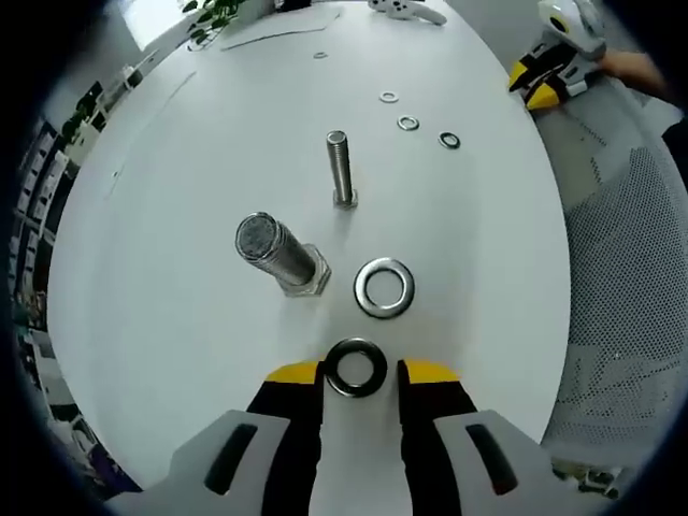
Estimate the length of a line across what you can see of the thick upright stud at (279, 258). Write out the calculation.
Actual size ~ 1.8 cm
Edges: (268, 273), (296, 238)
Size in pixels = sqrt((296 - 268)**2 + (273 - 238)**2) = 45 px
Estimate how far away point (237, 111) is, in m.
0.185
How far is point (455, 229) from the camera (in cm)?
14.5
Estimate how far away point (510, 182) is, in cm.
15.4
